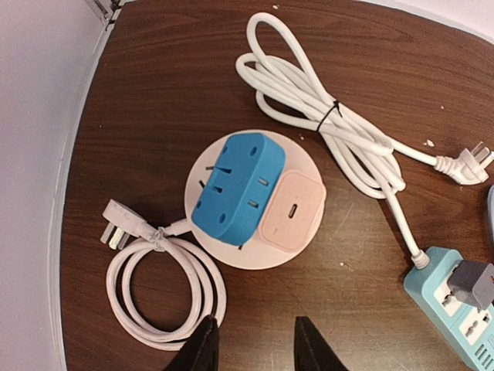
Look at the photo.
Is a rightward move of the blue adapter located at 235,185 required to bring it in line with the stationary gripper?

Yes

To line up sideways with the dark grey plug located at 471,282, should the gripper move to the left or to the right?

right

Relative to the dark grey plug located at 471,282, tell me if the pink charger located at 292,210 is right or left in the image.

left

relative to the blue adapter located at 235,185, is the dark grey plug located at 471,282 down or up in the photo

down

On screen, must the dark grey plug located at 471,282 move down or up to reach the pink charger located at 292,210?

up

